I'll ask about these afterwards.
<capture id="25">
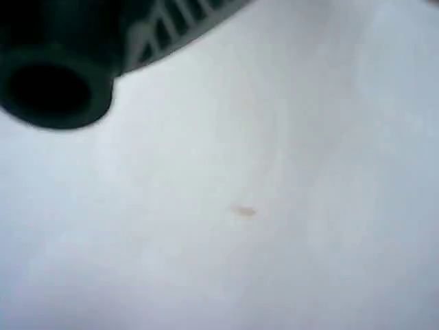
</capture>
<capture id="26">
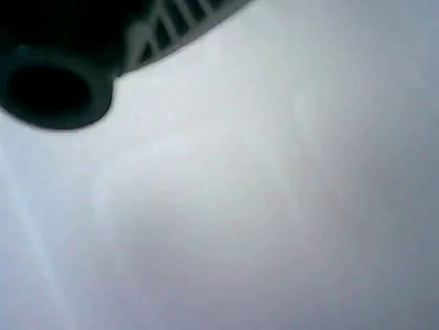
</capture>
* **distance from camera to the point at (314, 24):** 17.1 centimetres
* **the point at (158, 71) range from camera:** 18.6 centimetres
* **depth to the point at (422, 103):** 18.2 centimetres
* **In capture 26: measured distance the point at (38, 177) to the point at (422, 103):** 25.1 centimetres
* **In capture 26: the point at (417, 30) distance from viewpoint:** 16.9 centimetres
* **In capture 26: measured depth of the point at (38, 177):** 21.8 centimetres
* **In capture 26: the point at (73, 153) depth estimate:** 20.9 centimetres
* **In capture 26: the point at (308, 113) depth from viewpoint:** 18.8 centimetres
